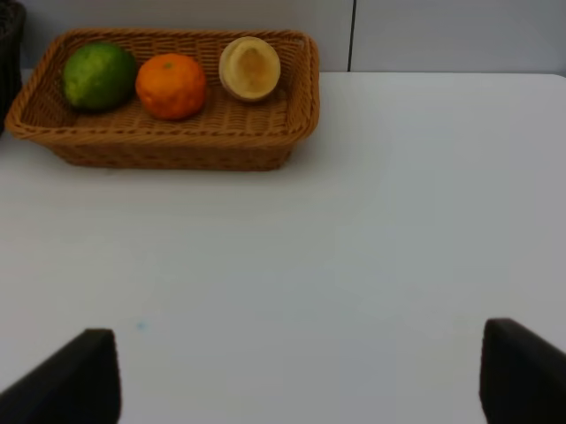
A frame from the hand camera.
> Checking: how far is the tan basket from my camera right now?
A. 534 millimeters
B. 113 millimeters
C. 318 millimeters
D. 190 millimeters
A
> how long is the thing, the tan basket
A. 460 millimeters
B. 317 millimeters
B
